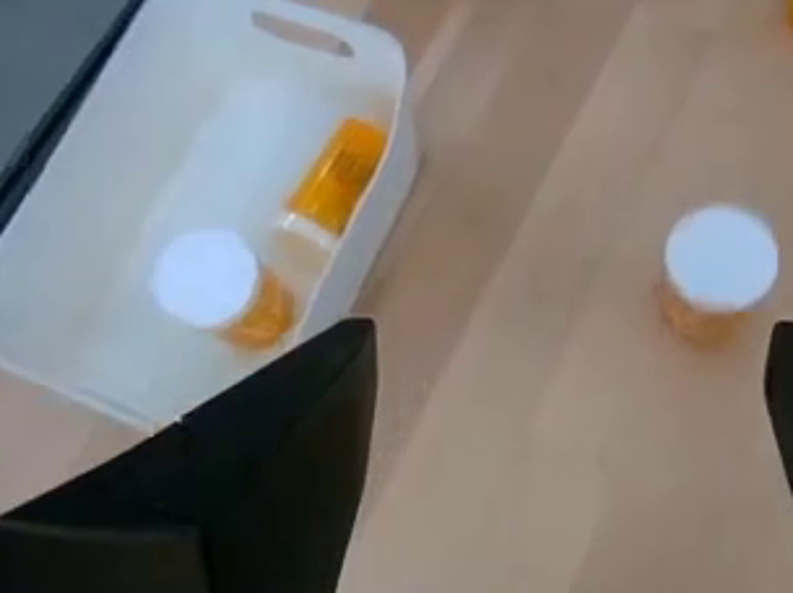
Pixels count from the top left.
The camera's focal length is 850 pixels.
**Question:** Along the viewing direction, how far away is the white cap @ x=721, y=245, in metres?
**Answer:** Approximately 0.345 m.

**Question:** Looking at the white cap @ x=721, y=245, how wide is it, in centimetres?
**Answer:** Approximately 4.4 cm.

